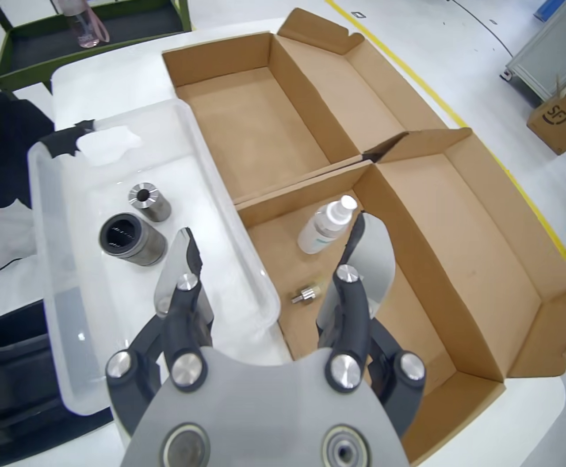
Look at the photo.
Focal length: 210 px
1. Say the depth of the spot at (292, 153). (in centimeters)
37.0 cm from the camera.
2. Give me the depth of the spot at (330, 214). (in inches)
I'd say 8.2 in.
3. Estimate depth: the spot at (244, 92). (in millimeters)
I'd say 413 mm.
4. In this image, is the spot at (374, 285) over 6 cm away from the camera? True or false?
true
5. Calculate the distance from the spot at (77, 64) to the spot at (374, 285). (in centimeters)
They're about 68.4 cm apart.
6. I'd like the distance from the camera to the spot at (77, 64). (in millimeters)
The camera is 418 mm from the spot at (77, 64).
